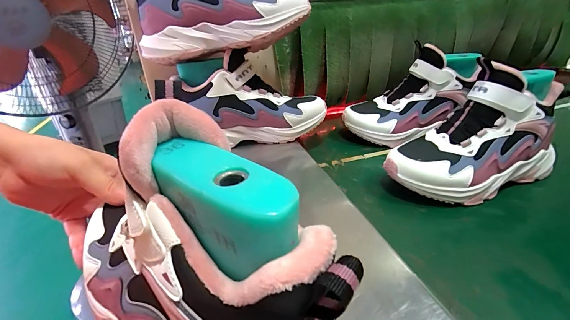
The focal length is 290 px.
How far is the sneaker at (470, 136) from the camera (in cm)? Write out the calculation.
Edge pixels: (554, 73), (432, 198)
True span across the view ≈ 22.9 cm
Span in pixels = √((554 - 432)² + (198 - 73)²) = 175 px
Distance = focal length · true span / span in pixels = 290 · 22.9 / 175 = 37.9 cm
